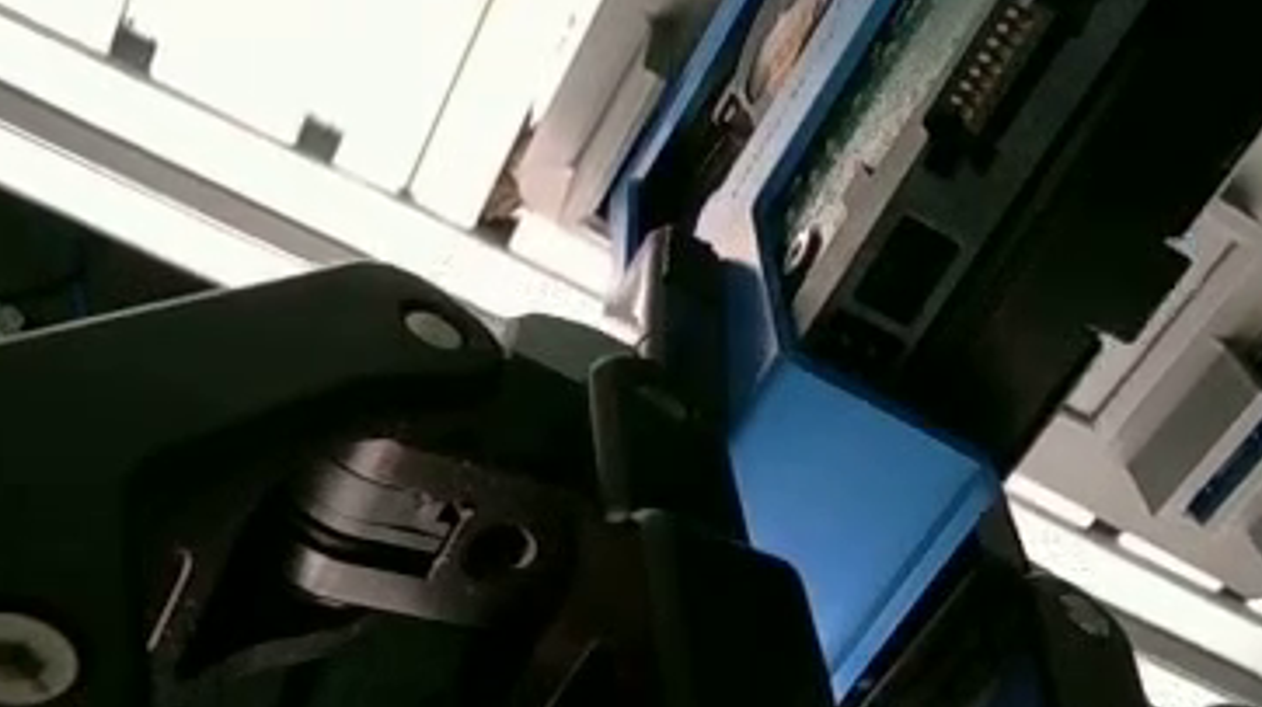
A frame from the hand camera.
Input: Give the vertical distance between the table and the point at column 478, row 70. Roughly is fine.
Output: 0 inches
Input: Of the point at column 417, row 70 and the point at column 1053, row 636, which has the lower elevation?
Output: the point at column 417, row 70
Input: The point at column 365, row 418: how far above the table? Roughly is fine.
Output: 8 inches
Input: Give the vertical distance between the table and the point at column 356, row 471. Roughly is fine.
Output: 7 inches
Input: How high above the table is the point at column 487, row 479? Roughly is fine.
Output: 7 inches
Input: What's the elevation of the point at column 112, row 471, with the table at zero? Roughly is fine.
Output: 8 inches
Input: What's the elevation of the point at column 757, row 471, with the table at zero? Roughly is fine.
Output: 7 inches
